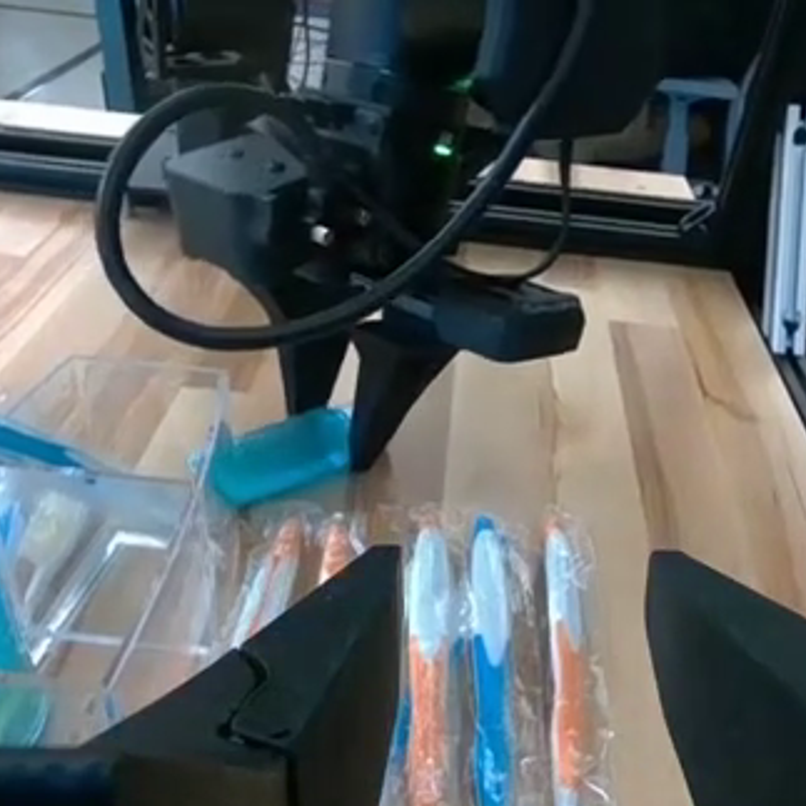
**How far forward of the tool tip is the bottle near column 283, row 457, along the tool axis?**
0.219 m.

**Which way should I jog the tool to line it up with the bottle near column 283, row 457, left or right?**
Left.

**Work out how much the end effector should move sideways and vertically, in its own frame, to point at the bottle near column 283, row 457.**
Left by 0.080 m; down by 0.060 m.

